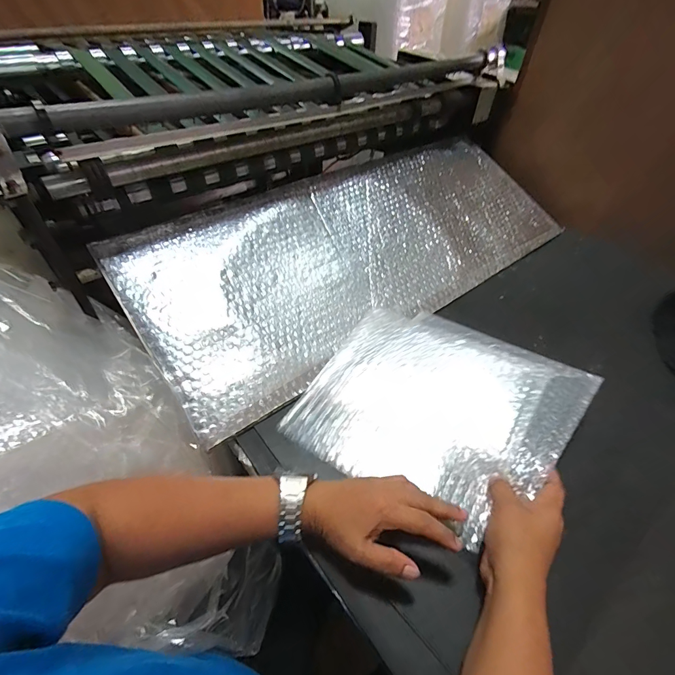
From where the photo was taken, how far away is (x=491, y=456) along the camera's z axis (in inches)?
15.73

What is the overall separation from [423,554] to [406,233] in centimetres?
50.2

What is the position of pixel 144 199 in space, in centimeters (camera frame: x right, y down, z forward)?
(-28.4, -20.2, 54.4)

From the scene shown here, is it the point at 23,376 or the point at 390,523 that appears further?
the point at 23,376

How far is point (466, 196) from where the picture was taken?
0.750 metres

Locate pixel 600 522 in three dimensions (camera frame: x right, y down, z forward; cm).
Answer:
(27.2, 19.2, 38.3)

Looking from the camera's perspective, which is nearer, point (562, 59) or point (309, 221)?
point (309, 221)

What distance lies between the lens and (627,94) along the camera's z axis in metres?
0.664

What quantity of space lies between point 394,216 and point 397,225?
0.020 metres

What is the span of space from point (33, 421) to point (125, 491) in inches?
5.87

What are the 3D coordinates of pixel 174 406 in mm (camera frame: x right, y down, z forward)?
(-193, 82, 437)

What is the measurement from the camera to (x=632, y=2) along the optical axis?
0.607 meters

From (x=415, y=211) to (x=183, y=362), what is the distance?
0.488 m

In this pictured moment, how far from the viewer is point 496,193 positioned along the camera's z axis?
781 mm

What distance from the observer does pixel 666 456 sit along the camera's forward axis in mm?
444

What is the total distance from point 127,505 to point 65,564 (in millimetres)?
54

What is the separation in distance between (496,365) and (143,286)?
467mm

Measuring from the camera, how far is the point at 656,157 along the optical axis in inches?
25.87

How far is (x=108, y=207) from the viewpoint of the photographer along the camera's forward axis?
0.515 metres

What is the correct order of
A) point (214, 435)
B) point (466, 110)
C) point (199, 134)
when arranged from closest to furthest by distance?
point (214, 435), point (199, 134), point (466, 110)

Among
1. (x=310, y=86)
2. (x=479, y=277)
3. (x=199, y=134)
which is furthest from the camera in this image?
(x=479, y=277)

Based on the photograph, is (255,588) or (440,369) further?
(440,369)

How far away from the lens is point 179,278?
0.506 meters
